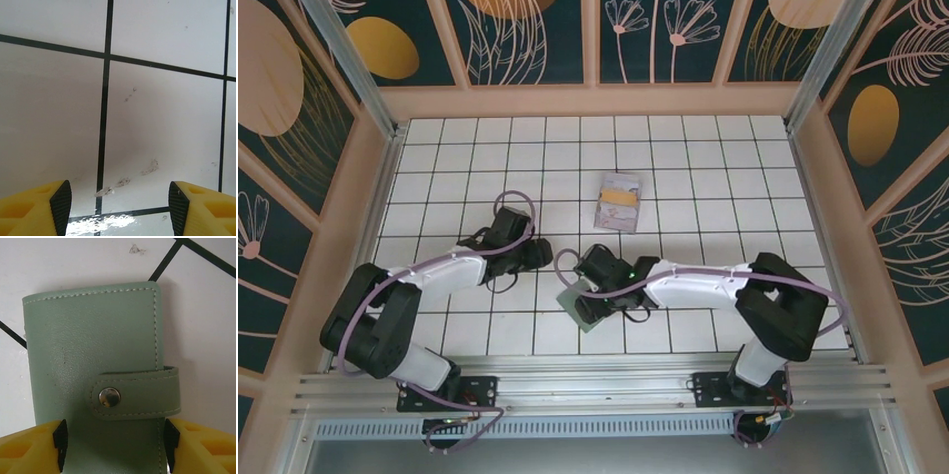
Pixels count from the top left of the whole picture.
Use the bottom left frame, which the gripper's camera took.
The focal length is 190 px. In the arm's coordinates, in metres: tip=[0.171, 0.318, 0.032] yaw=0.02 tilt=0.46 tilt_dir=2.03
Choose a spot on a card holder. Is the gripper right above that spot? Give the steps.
Card holder: pixel (97, 346)
Where the gripper would land: (115, 429)
Offset right in the picture ≈ -0.008 m
Offset up in the picture ≈ 0.040 m
Picture right, in the arm's axes = (cos(yaw), sin(yaw)) = (cos(0.02), sin(0.02)) = (1.000, 0.020)
Picture up, in the arm's axes = (-sin(yaw), cos(yaw)) = (-0.020, 1.000)
Move = offset right × picture right + offset up × picture up = -0.008 × (1.000, 0.020) + 0.040 × (-0.020, 1.000) = (-0.009, 0.040) m
New position = tip + move = (0.171, 0.318) + (-0.009, 0.040) = (0.162, 0.358) m
Length of the move = √((-0.009)² + 0.040²) = 0.041 m
Lined up (within 0.02 m)? 0.041 ≥ 0.02, so no
